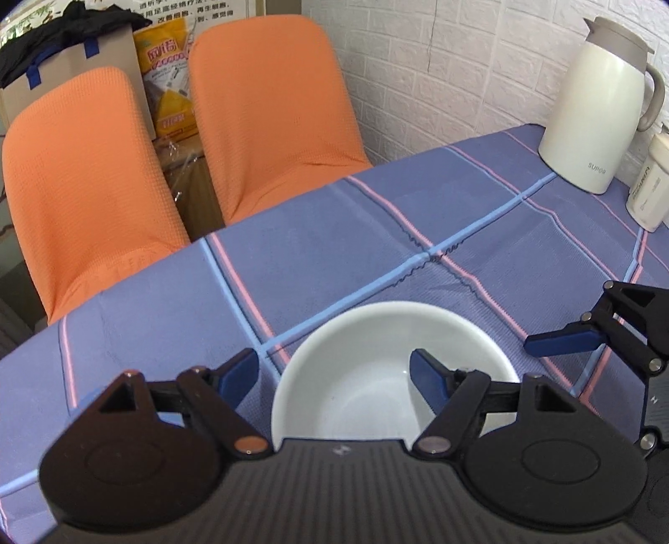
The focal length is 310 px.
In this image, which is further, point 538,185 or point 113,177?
point 113,177

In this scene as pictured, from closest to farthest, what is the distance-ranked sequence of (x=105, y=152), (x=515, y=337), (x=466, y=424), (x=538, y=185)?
(x=466, y=424), (x=515, y=337), (x=538, y=185), (x=105, y=152)

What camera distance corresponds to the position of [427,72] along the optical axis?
1.902ft

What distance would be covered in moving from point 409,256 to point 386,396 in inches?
4.37

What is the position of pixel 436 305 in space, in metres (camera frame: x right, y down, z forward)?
(0.062, 0.018, 0.205)

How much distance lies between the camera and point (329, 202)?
0.877ft

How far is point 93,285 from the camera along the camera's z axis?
1.548 ft

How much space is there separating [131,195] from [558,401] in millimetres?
625

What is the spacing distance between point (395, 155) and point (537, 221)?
625 millimetres

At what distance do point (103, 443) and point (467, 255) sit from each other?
0.814 ft

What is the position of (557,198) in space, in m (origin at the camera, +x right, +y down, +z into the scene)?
(0.255, -0.096, 0.302)

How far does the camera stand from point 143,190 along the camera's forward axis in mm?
461

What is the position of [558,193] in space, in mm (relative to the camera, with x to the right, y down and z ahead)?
(266, -106, 311)

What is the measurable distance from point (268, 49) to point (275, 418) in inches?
26.65

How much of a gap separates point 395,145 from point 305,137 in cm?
27.9

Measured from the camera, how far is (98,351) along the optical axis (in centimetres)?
16.6

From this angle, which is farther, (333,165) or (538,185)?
(333,165)

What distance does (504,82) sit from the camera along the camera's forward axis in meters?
0.45

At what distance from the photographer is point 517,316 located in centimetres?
20.1

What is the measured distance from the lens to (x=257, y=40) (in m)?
0.48

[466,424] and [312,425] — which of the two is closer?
[466,424]

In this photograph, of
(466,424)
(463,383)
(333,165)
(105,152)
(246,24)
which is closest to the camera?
(466,424)

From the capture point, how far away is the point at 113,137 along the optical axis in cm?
39.1
